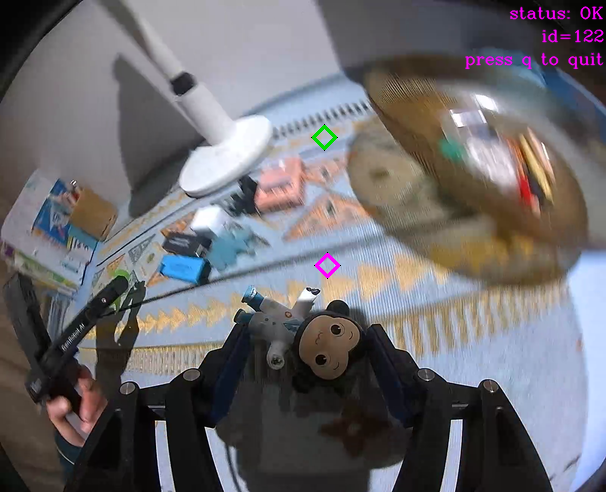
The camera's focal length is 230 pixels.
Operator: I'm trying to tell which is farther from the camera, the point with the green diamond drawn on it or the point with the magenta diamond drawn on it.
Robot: The point with the green diamond drawn on it is the more distant one.
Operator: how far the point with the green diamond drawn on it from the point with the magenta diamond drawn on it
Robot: Looks like 164 mm.
